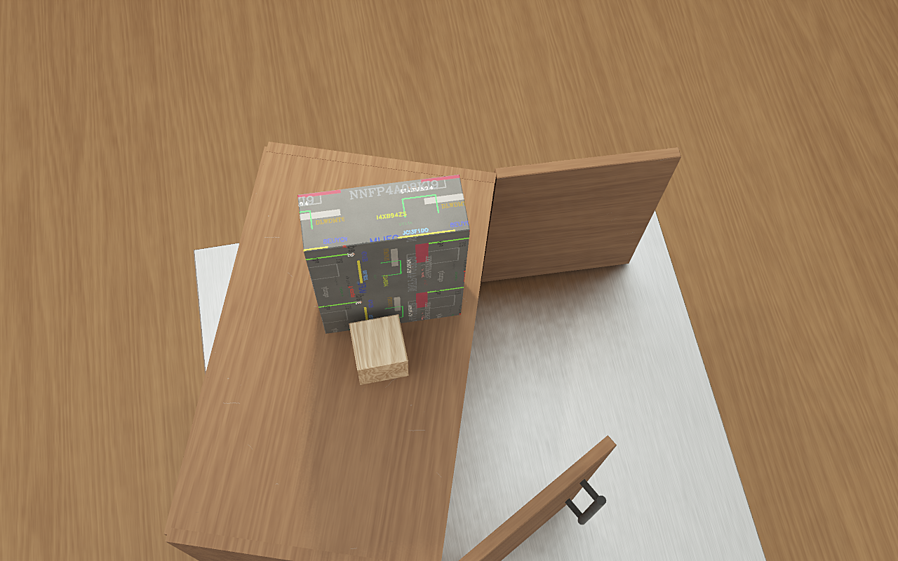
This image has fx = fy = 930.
* **the cube at [379, 349] z-depth (cm):** 95.3
* **distance the cube at [379, 349] to the point at [483, 553] (cm):** 22.9
* **the box at [386, 250] to the point at [177, 533] dist (cm):** 36.0
* **lens-to-box at [386, 250] distance (cm):** 84.7
